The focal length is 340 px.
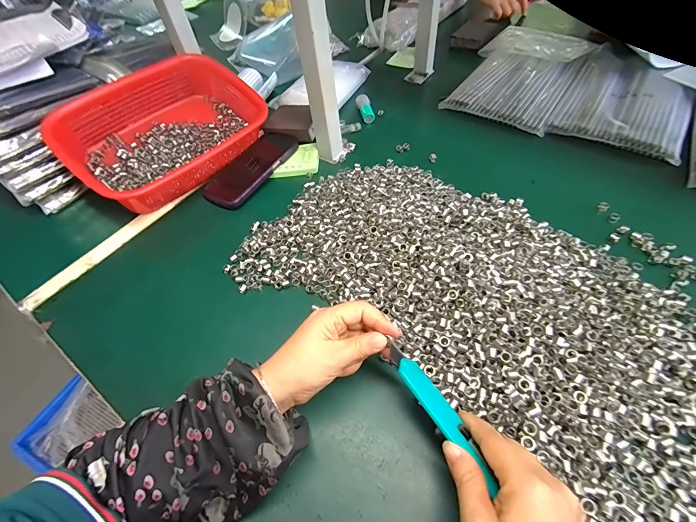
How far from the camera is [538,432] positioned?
10.85 inches

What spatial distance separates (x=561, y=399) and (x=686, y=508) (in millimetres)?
102

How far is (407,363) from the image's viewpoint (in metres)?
0.28

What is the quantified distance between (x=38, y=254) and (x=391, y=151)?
0.62m

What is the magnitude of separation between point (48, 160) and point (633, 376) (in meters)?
0.80

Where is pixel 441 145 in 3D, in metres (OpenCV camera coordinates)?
(0.159, -0.194, 0.567)

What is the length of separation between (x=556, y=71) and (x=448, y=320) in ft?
1.91

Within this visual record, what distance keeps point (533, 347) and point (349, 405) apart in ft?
0.61

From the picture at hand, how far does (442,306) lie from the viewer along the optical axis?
35.3 cm

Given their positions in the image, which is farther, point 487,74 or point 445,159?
point 487,74

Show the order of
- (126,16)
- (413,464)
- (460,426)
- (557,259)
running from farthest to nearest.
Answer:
(126,16)
(557,259)
(413,464)
(460,426)

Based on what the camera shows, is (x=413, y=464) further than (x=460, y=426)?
Yes

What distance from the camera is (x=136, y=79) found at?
1.818 feet

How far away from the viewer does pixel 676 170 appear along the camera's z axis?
0.48 metres

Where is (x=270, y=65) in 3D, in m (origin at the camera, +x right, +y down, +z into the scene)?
(-0.171, -0.431, 0.739)

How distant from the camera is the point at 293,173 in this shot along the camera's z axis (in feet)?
1.76

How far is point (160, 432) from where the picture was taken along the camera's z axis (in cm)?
25.9

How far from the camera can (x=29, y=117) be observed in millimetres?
496

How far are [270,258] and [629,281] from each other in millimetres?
411

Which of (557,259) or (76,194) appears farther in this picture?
(76,194)

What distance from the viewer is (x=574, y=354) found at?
0.32 m

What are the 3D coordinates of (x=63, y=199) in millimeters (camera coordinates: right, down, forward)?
(-472, -102, 558)

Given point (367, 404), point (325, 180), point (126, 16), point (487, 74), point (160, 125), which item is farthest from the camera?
point (126, 16)
